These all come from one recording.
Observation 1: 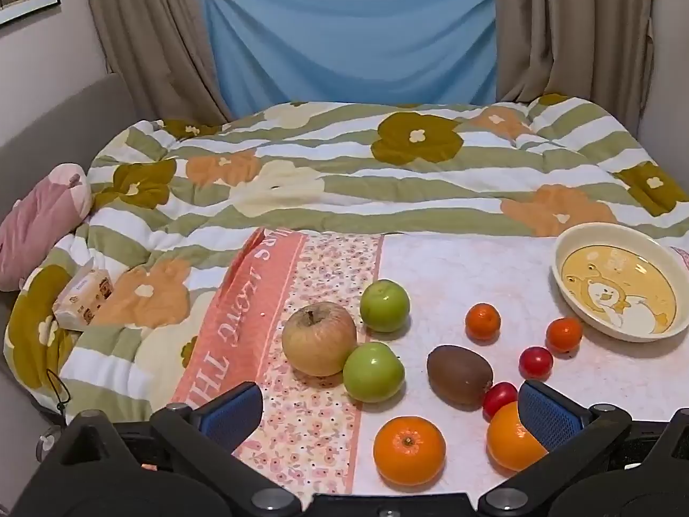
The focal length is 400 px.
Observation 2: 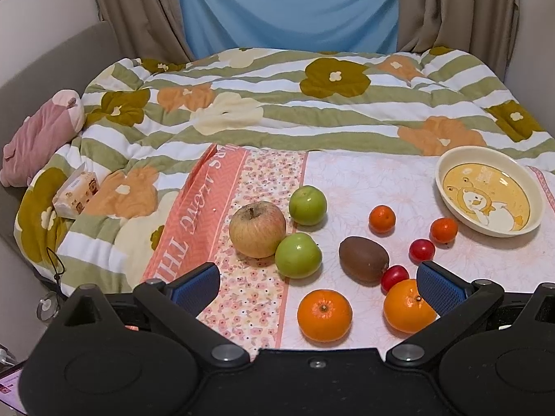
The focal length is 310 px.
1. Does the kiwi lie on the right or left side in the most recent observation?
right
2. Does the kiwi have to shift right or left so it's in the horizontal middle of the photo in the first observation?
left
